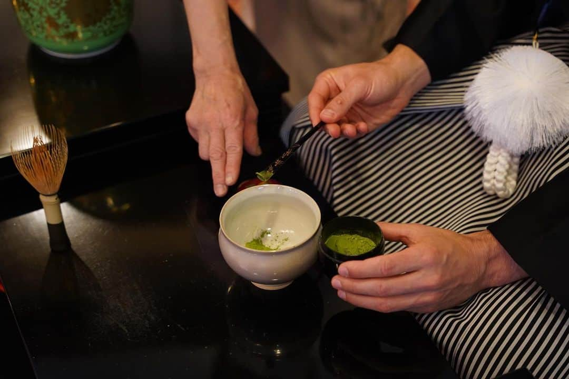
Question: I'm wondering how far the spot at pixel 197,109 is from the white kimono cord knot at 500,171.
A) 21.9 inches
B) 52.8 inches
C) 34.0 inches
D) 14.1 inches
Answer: D)

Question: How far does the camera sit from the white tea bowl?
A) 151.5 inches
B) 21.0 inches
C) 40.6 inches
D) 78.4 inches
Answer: C)

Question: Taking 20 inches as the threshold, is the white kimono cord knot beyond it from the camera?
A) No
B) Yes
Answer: B)

